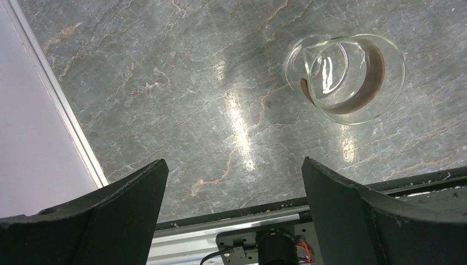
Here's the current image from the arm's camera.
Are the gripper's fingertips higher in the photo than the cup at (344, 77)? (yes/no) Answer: No.
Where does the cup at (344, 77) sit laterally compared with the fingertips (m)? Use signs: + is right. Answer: 0.144
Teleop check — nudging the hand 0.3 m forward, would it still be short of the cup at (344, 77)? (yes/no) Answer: No.
